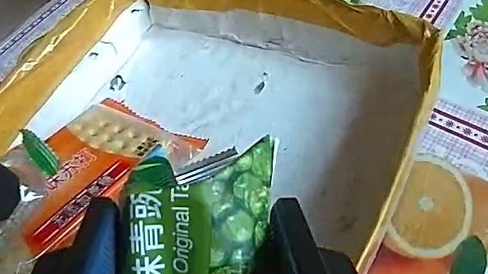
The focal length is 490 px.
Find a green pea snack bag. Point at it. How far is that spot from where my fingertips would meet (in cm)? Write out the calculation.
Where the fingertips would meet: pixel (197, 218), depth ≈ 12.9 cm
Green pea snack bag: pixel (197, 236), depth ≈ 10.4 cm
Forward = object depth - fingertip depth = 10.4 - 12.9 = -2.5 cm
Right of the fingertips ≈ 0.0 cm
Down from the fingertips ≈ -0.3 cm
Straight-line distance = √(forward² + right² + down²) = √((-2.5)² + 0.0² + (-0.3)²) = 2.5 cm
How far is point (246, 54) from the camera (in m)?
0.266
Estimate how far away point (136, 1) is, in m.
0.290
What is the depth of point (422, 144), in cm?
19.8
